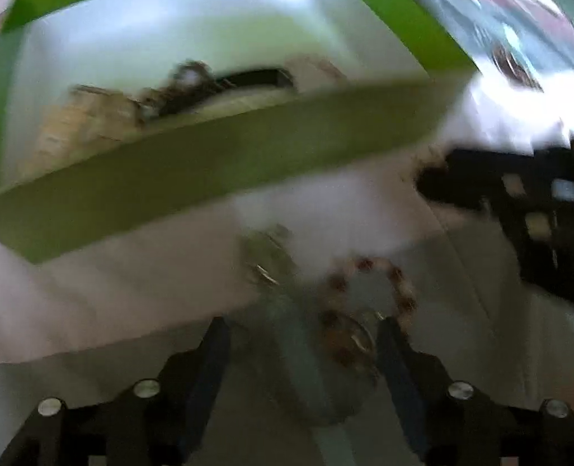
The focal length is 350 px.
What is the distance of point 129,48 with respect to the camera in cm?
23.1

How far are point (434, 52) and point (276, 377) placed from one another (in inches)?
8.71

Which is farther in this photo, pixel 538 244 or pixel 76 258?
pixel 76 258

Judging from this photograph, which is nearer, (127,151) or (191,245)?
(127,151)

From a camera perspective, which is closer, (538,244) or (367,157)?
(538,244)

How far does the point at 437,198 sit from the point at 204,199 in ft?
0.386

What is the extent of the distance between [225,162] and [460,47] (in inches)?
6.28

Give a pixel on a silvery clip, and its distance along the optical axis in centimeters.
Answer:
[266,256], 18.0 centimeters

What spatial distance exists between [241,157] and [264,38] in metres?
0.154

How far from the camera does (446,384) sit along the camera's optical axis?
0.077 meters

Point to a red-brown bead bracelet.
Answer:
(371, 284)

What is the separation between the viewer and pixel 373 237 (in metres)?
0.195

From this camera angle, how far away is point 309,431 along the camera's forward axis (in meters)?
0.150

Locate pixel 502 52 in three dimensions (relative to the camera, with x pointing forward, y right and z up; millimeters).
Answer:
(287, 236, 202)

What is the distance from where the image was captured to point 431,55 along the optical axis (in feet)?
0.647

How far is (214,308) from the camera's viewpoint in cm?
16.8

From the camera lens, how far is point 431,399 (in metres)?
0.072

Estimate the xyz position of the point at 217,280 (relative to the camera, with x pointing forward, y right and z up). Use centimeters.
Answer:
(17.4, -3.6, -2.4)

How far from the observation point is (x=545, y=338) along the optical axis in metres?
0.182

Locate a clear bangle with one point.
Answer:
(318,374)
